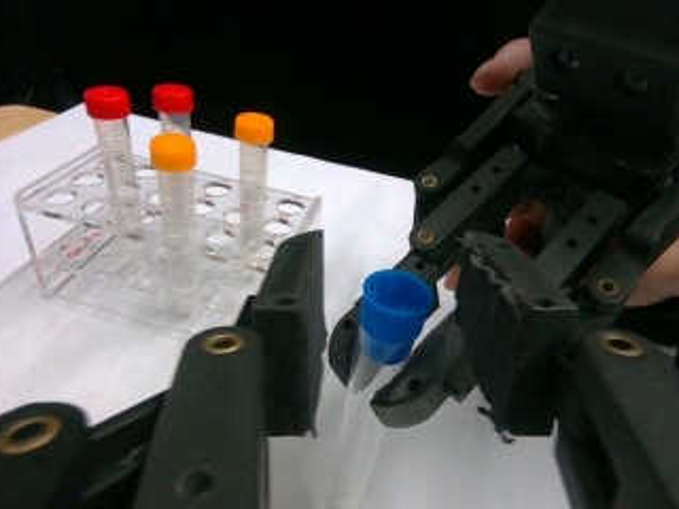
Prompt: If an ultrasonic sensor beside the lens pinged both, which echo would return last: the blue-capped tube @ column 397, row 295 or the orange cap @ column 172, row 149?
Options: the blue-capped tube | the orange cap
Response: the orange cap

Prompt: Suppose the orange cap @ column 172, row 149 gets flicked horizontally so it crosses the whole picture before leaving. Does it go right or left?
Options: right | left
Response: right

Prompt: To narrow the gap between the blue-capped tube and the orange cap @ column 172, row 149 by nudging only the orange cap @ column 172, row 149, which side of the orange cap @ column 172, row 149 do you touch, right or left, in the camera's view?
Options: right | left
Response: left

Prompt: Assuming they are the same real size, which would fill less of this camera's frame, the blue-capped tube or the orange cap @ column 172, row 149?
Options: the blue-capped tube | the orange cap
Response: the orange cap

